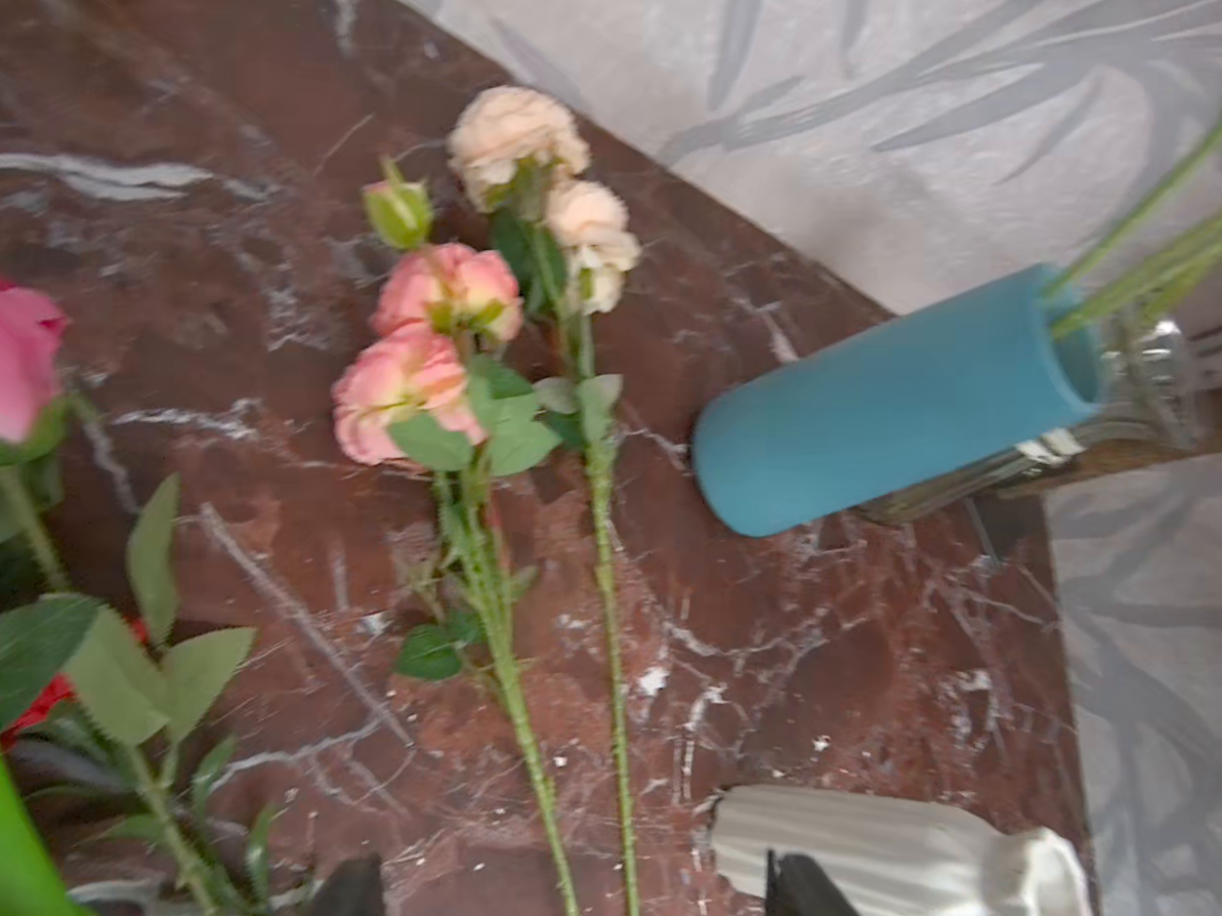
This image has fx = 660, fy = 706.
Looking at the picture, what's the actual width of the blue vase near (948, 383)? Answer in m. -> My estimate is 0.083m.
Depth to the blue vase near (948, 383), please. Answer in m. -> About 0.322m from the camera.
